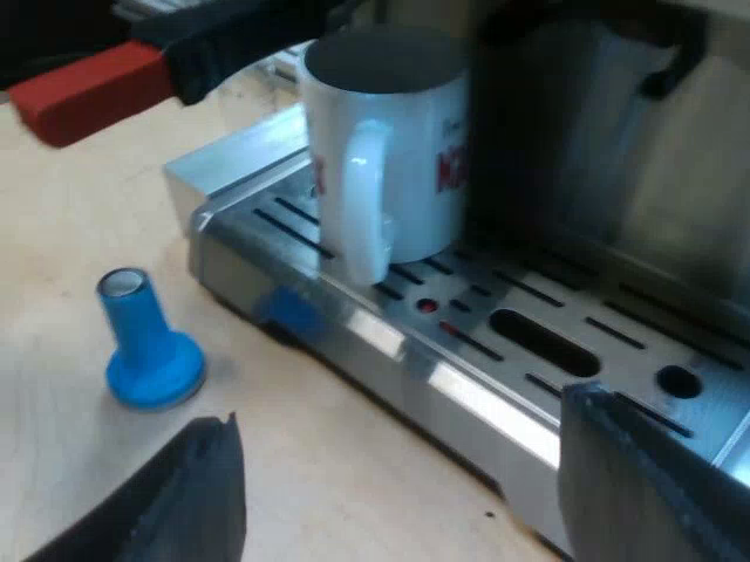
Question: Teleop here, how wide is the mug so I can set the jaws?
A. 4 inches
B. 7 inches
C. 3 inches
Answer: C. 3 inches

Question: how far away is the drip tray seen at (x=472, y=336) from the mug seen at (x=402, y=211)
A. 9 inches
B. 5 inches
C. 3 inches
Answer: C. 3 inches

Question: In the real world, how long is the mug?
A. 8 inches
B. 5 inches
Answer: B. 5 inches

